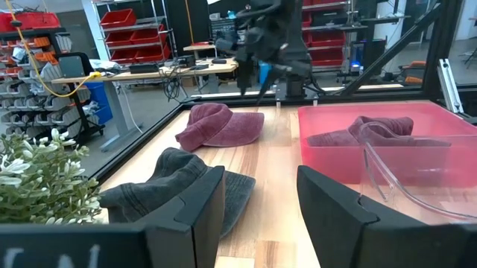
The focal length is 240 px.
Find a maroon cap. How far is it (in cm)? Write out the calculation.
Position in the image: (219, 127)
Endpoints: (185, 128), (263, 119)
Span in pixels = sqrt((263 - 185)^2 + (128 - 119)^2) = 79 px
Physical span: about 17.4 cm
Depth = focal length * physical span / span in pixels = 240 * 17.4 / 79 = 52.9 cm
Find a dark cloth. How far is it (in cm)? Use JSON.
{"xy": [130, 200], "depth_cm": 28.8}
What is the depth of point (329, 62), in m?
3.510
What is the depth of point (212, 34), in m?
3.496
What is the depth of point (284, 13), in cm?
42.3
